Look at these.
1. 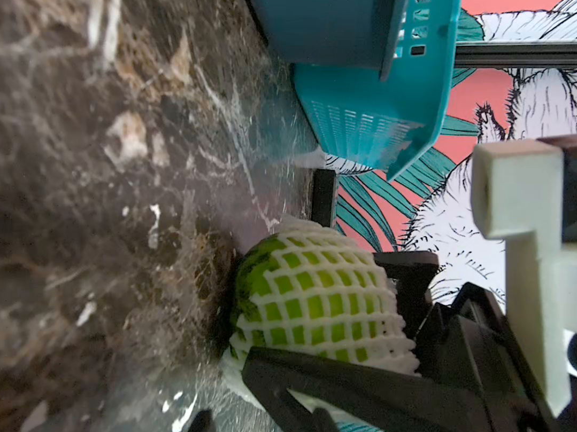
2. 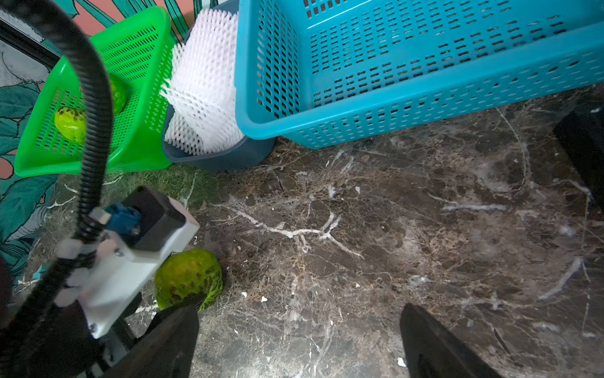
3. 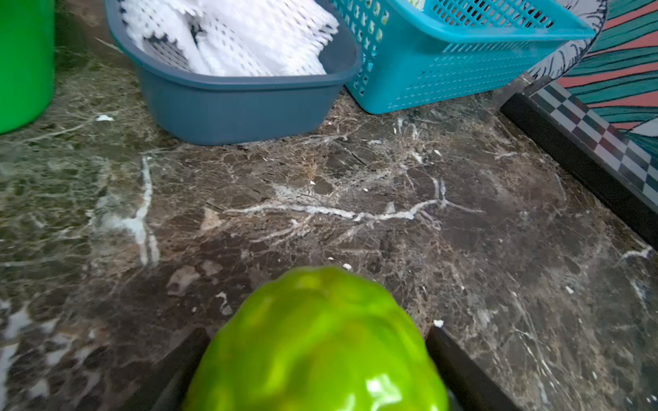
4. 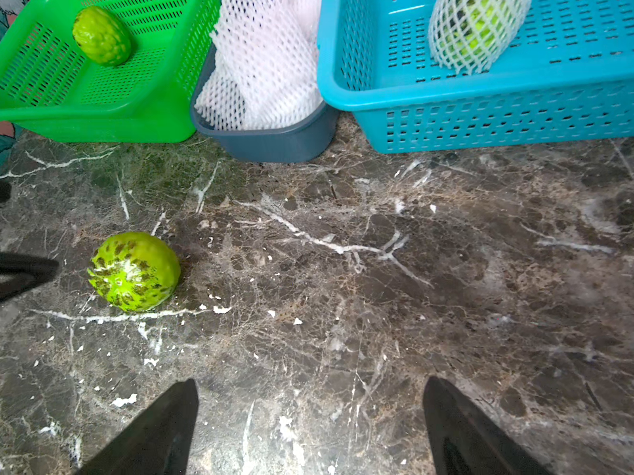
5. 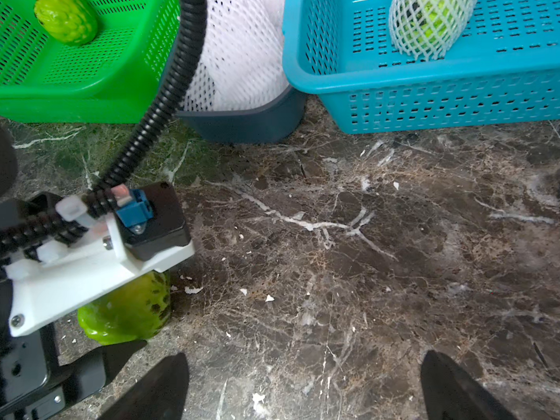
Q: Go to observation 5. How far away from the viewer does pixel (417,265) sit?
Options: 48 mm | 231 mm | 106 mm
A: 231 mm
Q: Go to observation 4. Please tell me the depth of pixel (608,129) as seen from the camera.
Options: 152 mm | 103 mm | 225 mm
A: 225 mm
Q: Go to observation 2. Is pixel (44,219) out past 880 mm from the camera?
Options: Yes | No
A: No
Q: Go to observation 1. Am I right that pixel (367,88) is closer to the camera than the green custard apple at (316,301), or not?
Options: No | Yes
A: No
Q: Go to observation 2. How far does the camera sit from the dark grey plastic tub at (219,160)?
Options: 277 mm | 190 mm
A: 277 mm
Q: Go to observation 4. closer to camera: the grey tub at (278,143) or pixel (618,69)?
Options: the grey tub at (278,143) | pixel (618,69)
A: pixel (618,69)
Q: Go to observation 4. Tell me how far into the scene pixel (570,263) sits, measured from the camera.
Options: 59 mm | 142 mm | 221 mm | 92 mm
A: 221 mm
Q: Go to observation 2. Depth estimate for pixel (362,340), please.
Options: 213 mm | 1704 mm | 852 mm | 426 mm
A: 213 mm
